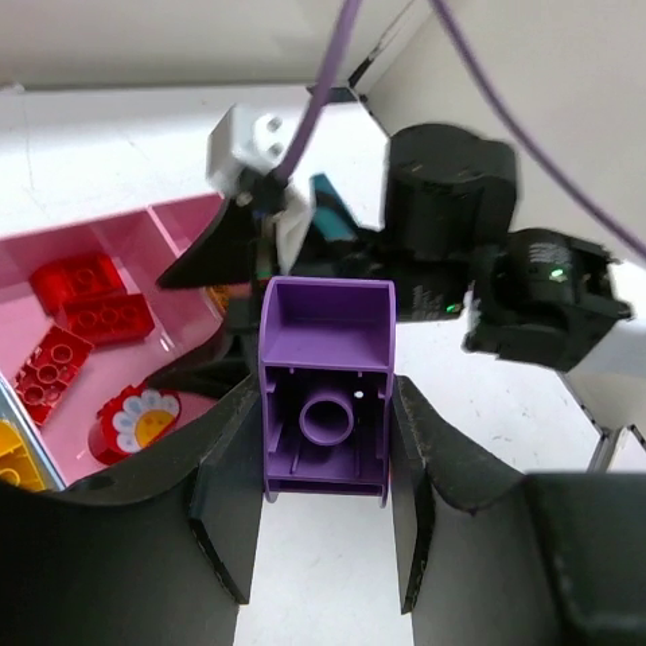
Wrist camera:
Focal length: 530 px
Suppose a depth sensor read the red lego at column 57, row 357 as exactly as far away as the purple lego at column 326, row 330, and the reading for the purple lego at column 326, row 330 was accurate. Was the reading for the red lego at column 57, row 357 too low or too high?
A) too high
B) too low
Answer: B) too low
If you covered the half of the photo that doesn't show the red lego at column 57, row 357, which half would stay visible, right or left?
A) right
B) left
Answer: B) left
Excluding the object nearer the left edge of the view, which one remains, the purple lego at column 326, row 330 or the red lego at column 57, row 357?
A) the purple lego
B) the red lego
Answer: A) the purple lego
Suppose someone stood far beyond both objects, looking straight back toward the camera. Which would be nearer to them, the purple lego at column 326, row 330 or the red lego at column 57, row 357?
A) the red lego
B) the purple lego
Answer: A) the red lego
